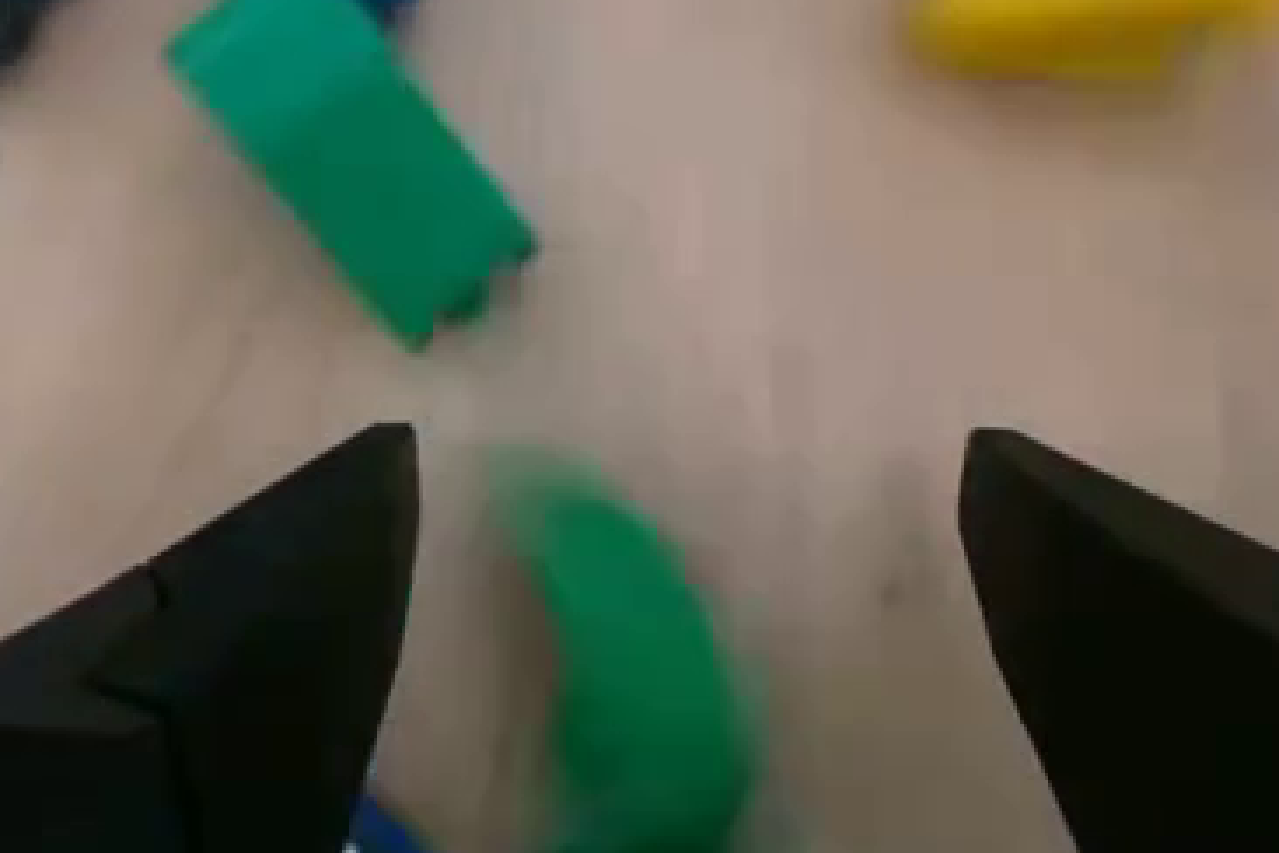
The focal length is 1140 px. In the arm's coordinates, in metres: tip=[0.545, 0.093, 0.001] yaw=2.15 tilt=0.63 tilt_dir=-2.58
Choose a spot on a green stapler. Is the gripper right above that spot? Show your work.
Green stapler: pixel (620, 676)
Where the gripper would land: (698, 495)
Error right in the image ≈ -0.008 m
Error up in the image ≈ -0.018 m
Image right, in the arm's axes = (cos(yaw), sin(yaw)) = (cos(2.15), sin(2.15)) = (-0.547, 0.837)
Image up, in the arm's axes = (-sin(yaw), cos(yaw)) = (-0.837, -0.547)
Move = error right × image right + error up × image up = -0.008 × (-0.547, 0.837) + (-0.018) × (-0.837, -0.547) = (0.019, 0.003) m
Target = tip + move = (0.545, 0.093) + (0.019, 0.003) = (0.564, 0.096) m
Distance to move = √(0.019² + 0.003²) = 0.019 m
Lined up (within 0.02 m)? 0.019 < 0.02, so yes
